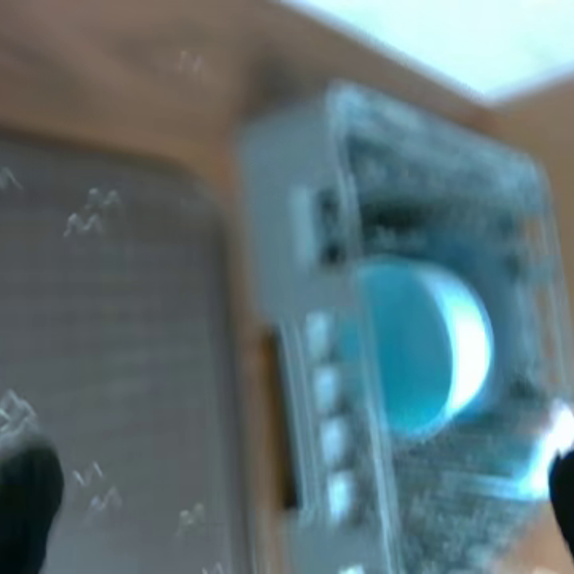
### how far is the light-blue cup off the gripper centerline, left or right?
10.0cm to the right

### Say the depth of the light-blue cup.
45.3cm

